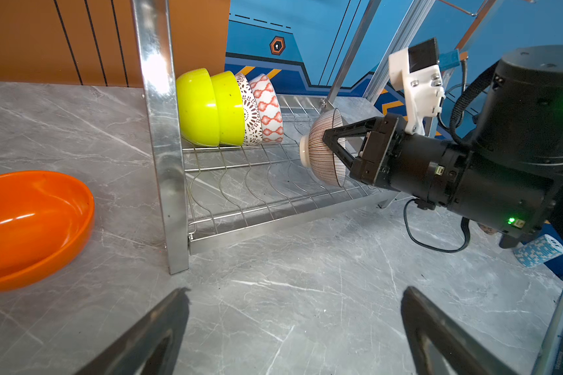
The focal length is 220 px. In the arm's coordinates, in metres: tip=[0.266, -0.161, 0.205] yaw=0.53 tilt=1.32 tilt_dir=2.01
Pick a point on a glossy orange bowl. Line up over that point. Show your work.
Glossy orange bowl: pixel (41, 207)
Spot straight below the gripper: (233, 374)
Error right in the image ≈ -0.228 m
Error up in the image ≈ 0.112 m
Image right, in the arm's axes = (cos(yaw), sin(yaw)) = (cos(0.53), sin(0.53)) = (0.863, 0.506)
Image up, in the arm's axes = (-sin(yaw), cos(yaw)) = (-0.506, 0.863)
Move = error right * image right + error up * image up = -0.228 * (0.863, 0.506) + 0.112 * (-0.506, 0.863) = (-0.253, -0.019) m
Goal = tip + move = (0.266, -0.161) + (-0.253, -0.019) = (0.013, -0.180) m
Length of the move = sqrt((-0.253)^2 + (-0.019)^2) = 0.254 m
Lined up before moving (within 0.02 m)? 0.254 >= 0.02, so no
